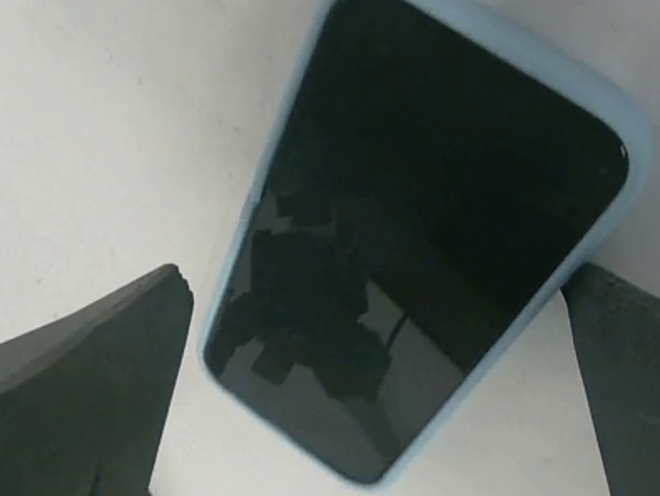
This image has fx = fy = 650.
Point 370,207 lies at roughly 15.2cm from the camera.
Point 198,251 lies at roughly 20.7cm from the camera.
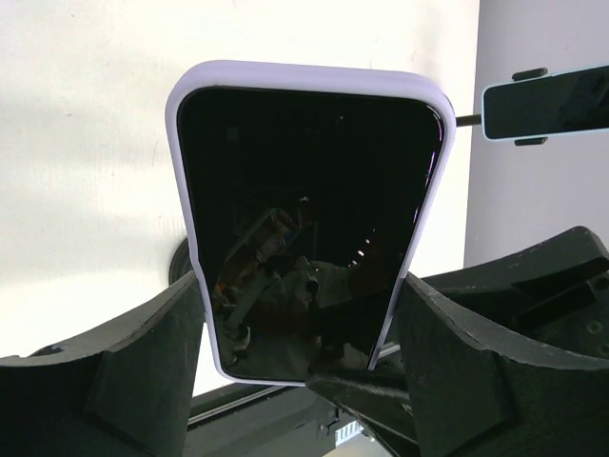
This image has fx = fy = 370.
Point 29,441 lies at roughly 5.6cm from the camera.
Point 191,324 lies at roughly 11.9cm from the camera.
